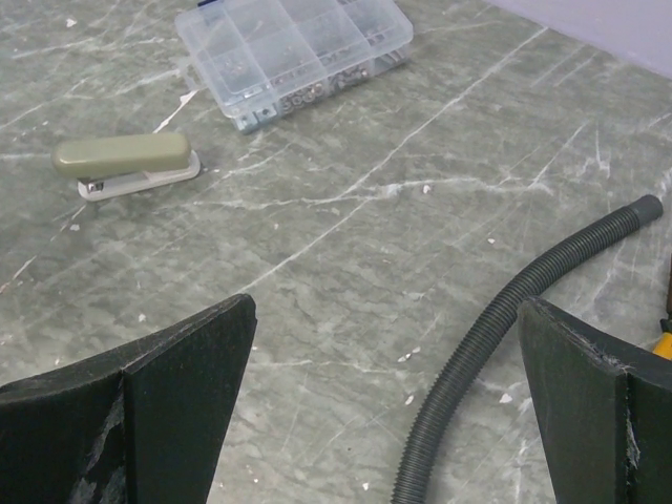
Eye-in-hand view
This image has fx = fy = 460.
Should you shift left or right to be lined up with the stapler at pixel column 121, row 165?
left
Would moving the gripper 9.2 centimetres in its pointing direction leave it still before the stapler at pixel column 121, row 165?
yes
